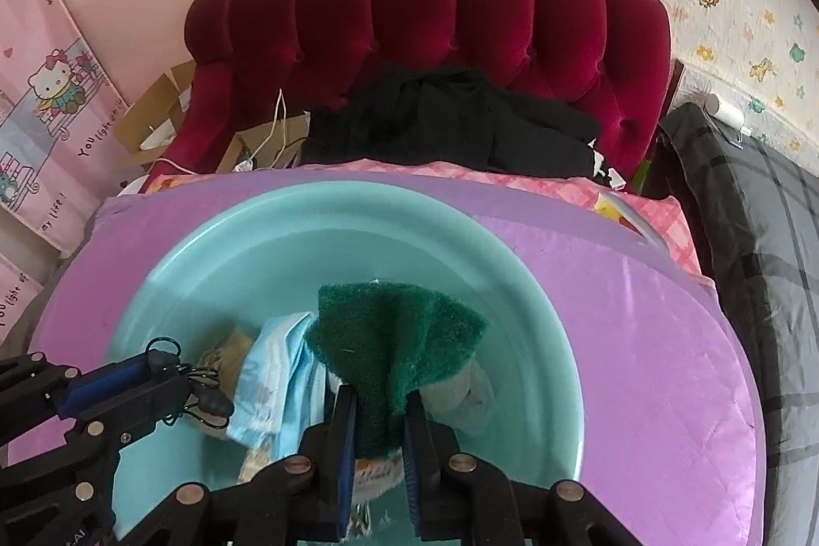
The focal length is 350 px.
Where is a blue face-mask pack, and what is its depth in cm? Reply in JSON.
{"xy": [279, 397], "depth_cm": 17.6}
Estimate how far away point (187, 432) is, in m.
0.219
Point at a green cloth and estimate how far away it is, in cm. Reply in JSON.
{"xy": [388, 337], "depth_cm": 10.9}
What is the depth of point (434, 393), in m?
0.193
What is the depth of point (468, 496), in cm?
7.0
